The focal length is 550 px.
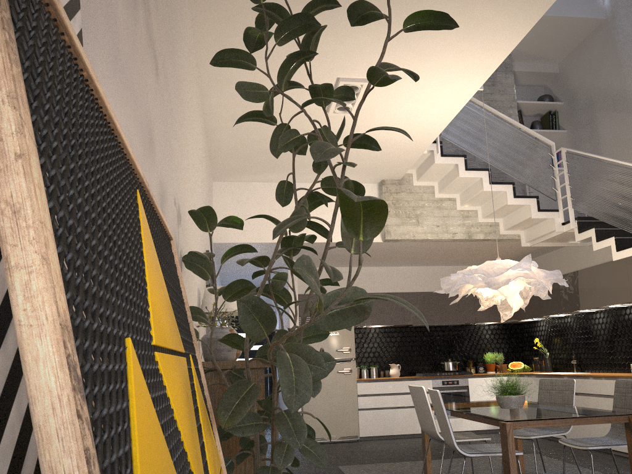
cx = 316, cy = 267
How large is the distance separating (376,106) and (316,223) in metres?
3.25

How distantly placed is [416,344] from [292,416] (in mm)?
7573

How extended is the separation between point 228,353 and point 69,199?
3.06 meters

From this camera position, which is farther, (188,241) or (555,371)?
(555,371)

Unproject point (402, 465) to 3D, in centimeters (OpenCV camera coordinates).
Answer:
(95, 219, 601)

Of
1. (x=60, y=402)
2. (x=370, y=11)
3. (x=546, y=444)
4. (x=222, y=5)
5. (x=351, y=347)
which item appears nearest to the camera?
(x=60, y=402)

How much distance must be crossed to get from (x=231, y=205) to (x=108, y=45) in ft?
19.4

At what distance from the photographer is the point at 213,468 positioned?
141 cm

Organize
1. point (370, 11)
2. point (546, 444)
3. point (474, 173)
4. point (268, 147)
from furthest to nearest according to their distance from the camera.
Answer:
point (546, 444)
point (474, 173)
point (268, 147)
point (370, 11)

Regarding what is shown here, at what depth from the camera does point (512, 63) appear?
8151 mm

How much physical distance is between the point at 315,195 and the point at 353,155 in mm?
4003

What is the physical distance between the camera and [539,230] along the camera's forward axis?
23.2ft

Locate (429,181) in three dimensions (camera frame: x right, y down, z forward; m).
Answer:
(1.54, -1.15, 7.39)

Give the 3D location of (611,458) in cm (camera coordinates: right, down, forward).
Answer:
(324, 210, 600)

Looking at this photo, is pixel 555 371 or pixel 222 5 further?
pixel 555 371

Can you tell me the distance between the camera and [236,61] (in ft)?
7.08

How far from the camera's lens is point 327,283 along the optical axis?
8.93 ft

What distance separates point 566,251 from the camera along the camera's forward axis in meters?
8.11

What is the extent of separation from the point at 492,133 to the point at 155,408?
6.64 meters

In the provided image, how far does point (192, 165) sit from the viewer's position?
372 cm

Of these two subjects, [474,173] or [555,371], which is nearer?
[474,173]

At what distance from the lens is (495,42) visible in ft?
13.9

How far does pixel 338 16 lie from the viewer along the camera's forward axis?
3862 millimetres
